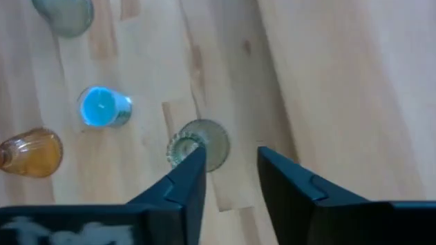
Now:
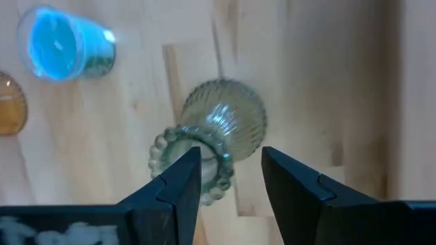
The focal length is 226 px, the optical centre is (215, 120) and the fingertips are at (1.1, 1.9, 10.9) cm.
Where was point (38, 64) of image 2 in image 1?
[87, 118]
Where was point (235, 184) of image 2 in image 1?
[214, 187]
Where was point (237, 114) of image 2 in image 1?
[212, 136]
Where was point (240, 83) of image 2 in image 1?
[211, 120]
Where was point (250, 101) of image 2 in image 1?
[218, 129]
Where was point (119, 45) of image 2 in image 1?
[134, 105]
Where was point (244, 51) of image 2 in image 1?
[211, 102]
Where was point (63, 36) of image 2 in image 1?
[105, 100]
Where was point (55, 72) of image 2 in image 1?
[98, 121]
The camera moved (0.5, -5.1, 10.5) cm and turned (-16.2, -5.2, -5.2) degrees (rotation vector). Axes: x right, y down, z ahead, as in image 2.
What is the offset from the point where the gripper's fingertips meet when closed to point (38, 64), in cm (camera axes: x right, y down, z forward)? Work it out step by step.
Same point in image 1: (87, 118)
Lens distortion: small
Without the rotation = (87, 118) rotated by (16.2, 5.2, 5.2) degrees = (111, 43)
Parallax in x = 111 - 38 = 73 px
Pixels from centre = 111 - 215 = -104 px
Depth = (focal length * move right - pixels from centre * move ahead) / parallax = (226 * 0.5 - (-104) * 10.5) / 73 = (113 - (-1092)) / 73 = 1205 / 73 = 16.5 cm
Right of the camera ≈ -13.1 cm
Down from the camera ≈ -4.1 cm
From the fingertips = (right, down, depth) - fingertips = (-13.1, -4.1, 16.5) - (1.1, 1.9, 10.9) = (-14.2, -6.0, 5.6) cm
Would closing now pinch that exact spot? no
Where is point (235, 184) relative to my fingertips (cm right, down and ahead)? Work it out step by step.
Same point in image 1: (214, 187)
Lens distortion: small
Without the rotation = (214, 187) rotated by (16.2, 5.2, 5.2) degrees = (231, 122)
Parallax in y = 122 - 184 = -62 px
Pixels from centre = 122 - 120 = 2 px
Depth = (focal length * move down - pixels from centre * move ahead) / parallax = (226 * (-5.1) - 2 * 10.5) / (-62) = (-1152.6 - 21) / (-62) = -1173.6 / (-62) = 18.9 cm
Right of the camera = (x - centre x) * depth / focal length = (235 - 215) * 18.9 / 226 = 1.7 cm
Down from the camera = (y - centre y) * depth / focal length = (184 - 120) * 18.9 / 226 = 5.4 cm
From the fingertips = (right, down, depth) - fingertips = (1.7, 5.4, 18.9) - (1.1, 1.9, 10.9) = (0.6, 3.5, 8.0) cm
Would closing now pinch that exact spot? no
